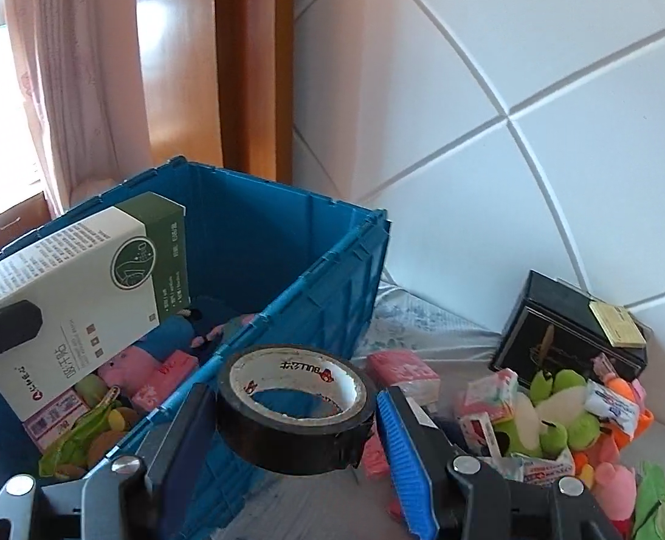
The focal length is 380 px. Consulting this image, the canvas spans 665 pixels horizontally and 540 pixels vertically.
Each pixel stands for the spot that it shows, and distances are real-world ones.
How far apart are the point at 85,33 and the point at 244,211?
1.199 meters

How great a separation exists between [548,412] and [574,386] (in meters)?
0.061

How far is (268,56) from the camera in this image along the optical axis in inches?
25.36

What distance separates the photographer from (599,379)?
0.506 m

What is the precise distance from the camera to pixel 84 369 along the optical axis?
6.53 inches

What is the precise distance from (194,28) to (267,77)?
208 mm

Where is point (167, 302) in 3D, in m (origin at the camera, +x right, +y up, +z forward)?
(-0.100, -0.019, 0.212)

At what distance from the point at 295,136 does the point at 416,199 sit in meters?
0.321

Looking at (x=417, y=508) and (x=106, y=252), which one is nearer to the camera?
(x=417, y=508)

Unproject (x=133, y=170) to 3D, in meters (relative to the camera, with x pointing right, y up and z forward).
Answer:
(-0.798, 0.421, 1.336)

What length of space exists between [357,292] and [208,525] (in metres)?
0.314

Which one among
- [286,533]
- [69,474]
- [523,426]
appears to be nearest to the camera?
[69,474]

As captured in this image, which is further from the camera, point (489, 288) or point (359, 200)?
point (359, 200)

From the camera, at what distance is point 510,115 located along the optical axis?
56.6 centimetres

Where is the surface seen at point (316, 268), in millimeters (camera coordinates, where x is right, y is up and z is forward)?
(-15, 2, 375)

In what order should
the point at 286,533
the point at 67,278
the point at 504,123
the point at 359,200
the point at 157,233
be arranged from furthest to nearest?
the point at 359,200
the point at 504,123
the point at 286,533
the point at 157,233
the point at 67,278

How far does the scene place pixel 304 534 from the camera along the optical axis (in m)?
0.411

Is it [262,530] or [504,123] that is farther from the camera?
[504,123]

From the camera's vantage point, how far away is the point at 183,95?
75.2 centimetres

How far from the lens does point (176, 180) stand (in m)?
0.618

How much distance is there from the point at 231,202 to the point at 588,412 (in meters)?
0.670

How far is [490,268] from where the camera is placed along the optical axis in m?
0.727

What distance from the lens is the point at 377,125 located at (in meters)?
0.722
